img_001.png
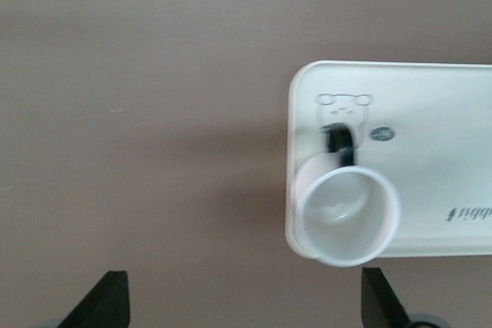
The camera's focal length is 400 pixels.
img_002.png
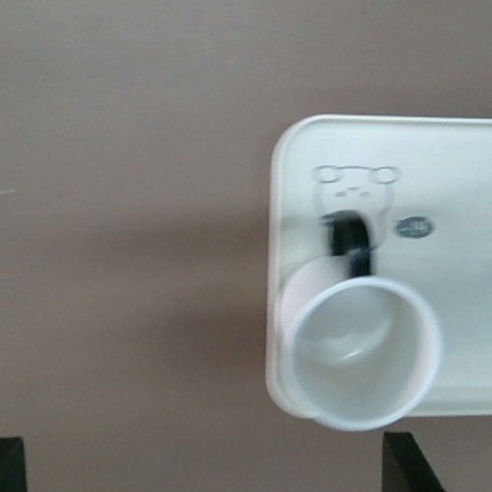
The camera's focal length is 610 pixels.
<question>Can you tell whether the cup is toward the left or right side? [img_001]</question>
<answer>right</answer>
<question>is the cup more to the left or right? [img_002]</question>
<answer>right</answer>
